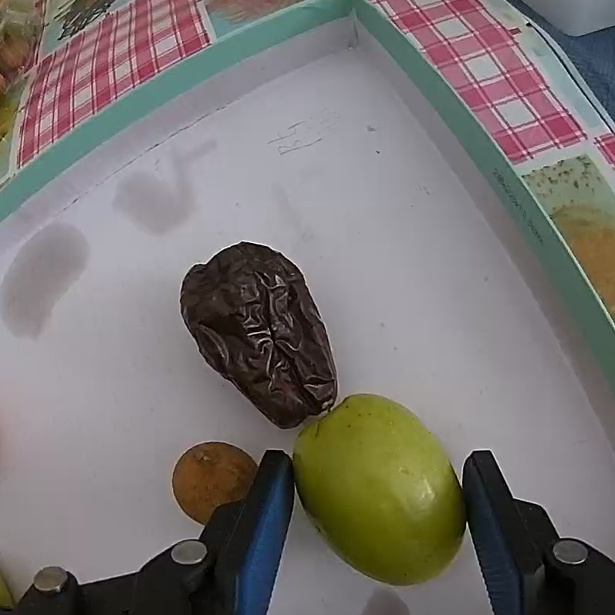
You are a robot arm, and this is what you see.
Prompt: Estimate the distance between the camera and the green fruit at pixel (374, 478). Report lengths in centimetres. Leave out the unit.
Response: 10.3

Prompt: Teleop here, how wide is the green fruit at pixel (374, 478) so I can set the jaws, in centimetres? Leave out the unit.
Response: 3.6

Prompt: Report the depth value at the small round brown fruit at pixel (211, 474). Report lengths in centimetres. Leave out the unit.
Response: 12.2

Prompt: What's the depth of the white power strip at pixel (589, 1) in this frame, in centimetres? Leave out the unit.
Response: 16.2

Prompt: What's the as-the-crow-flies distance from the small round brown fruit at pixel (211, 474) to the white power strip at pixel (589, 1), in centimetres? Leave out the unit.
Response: 24.6

